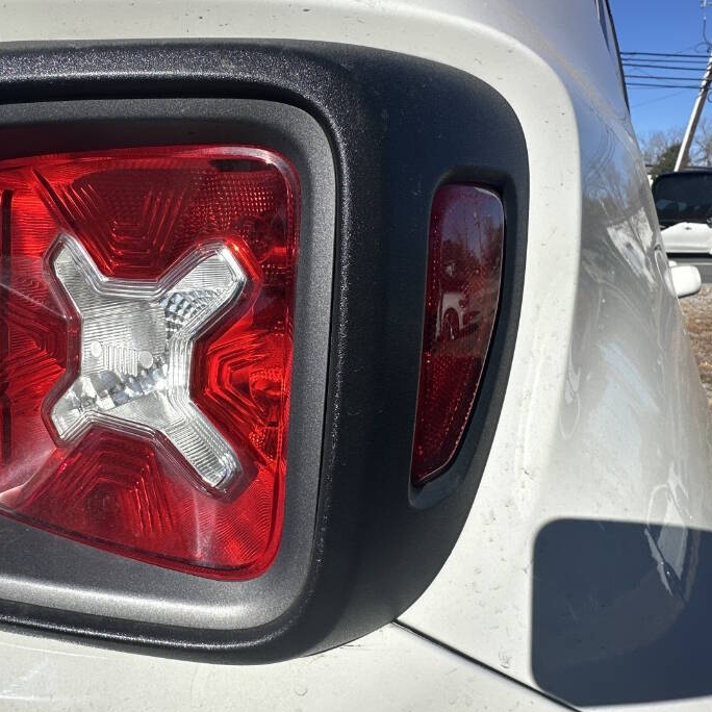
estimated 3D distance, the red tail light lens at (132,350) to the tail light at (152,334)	1.3 cm
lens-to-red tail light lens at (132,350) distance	38.4 cm
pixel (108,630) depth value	37.9 cm
